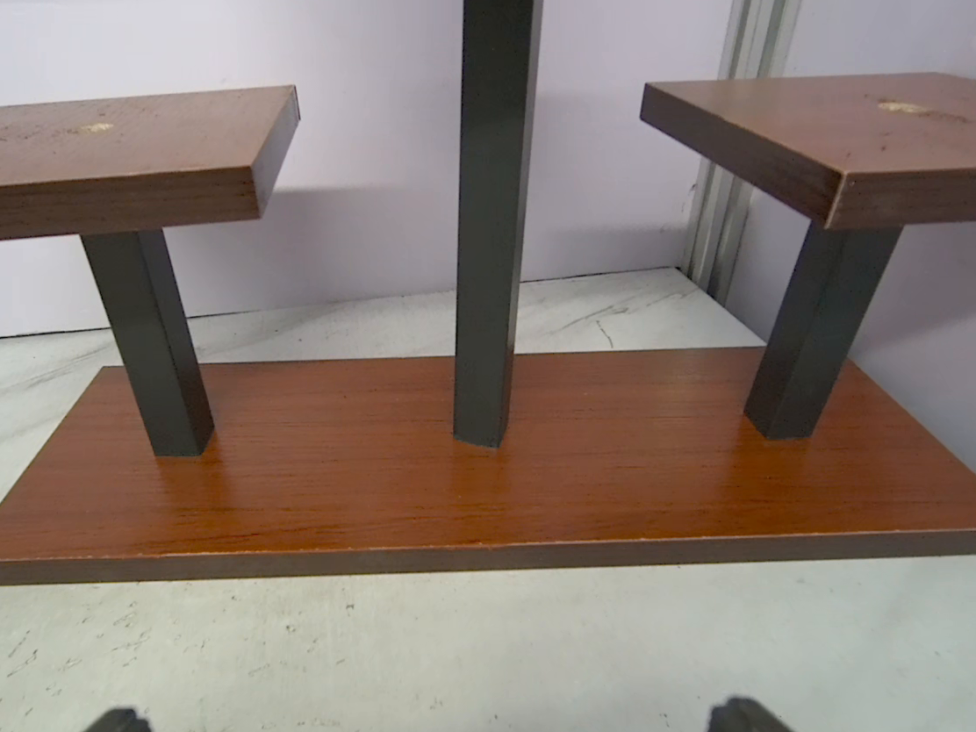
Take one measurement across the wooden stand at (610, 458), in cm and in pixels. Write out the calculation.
True size ≈ 46.6 cm
Edge pixels: (19, 478), (946, 447)
Size in pixels = √((946 − 19)² + (478 − 447)²) = 928 px
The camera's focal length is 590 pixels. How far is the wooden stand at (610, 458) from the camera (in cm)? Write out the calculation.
Distance = focal length × true size ÷ size in pixels = 590 × 46.6 ÷ 928 = 29.6 cm
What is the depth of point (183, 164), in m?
0.181
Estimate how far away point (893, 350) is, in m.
0.338
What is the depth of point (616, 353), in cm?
37.2
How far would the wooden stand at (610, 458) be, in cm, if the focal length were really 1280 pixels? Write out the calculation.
Distance = focal length × true size ÷ size in pixels = 1280 × 46.6 ÷ 928 = 64.3 cm
